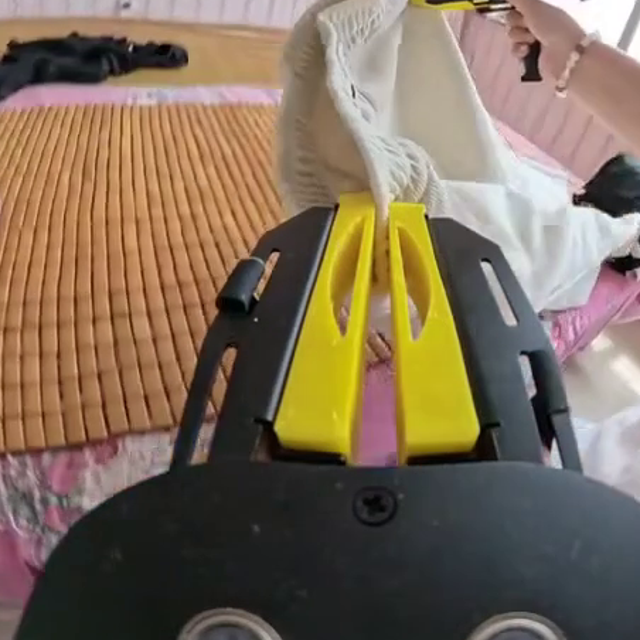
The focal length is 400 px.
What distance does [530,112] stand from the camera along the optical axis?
1767 mm

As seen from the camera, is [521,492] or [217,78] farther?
[217,78]

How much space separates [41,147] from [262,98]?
67.9cm

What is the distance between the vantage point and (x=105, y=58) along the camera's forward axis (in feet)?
3.141

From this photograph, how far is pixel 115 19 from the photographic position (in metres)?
1.431

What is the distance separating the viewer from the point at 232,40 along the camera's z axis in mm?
1487

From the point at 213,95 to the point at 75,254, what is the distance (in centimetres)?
73.7

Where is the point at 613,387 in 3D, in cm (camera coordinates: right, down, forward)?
(111.4, 34.3, 131.7)

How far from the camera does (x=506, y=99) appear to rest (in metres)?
1.856

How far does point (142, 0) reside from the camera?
1.441 meters

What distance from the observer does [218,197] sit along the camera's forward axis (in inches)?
29.10

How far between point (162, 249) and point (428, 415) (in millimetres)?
622

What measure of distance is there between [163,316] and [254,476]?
0.520 metres

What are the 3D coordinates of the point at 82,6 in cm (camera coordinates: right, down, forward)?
(-124.6, -135.9, 134.4)

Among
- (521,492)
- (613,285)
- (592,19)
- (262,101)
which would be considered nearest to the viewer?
(521,492)

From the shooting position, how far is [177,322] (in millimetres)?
540

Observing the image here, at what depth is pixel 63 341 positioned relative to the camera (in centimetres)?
47.3

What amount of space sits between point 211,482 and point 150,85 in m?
1.291

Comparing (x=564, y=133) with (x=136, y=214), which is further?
(x=564, y=133)

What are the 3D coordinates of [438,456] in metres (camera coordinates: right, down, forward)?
(0.020, 0.025, 0.069)

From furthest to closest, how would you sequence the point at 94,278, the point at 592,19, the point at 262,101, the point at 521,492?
the point at 592,19 → the point at 262,101 → the point at 94,278 → the point at 521,492

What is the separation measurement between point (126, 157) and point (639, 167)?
127.9 cm

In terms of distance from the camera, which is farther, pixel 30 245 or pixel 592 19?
pixel 592 19
